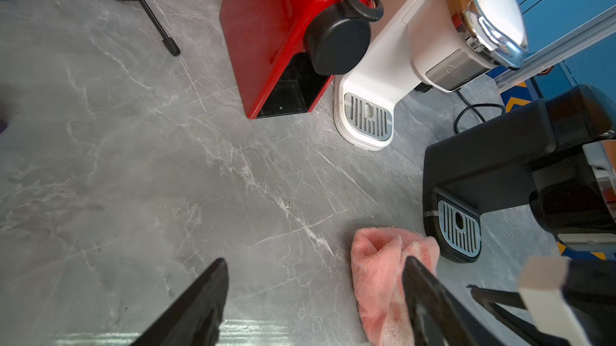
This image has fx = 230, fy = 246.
> whats the distance gripper tips -> the black coffee machine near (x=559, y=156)
(Unit: metres)
around 0.351 meters
> Report fingertip-to-fluffy pink cloth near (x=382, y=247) range. (Unit: metres)
around 0.210 meters
> How far do I need to slide sideways to line up with the drip tray near (x=370, y=120)? (Unit: metres)
0.091 meters right
> Robot, how far forward along the tool axis is the drip tray near (x=370, y=120) from your fingertips? (Unit: metres)
around 0.299 meters
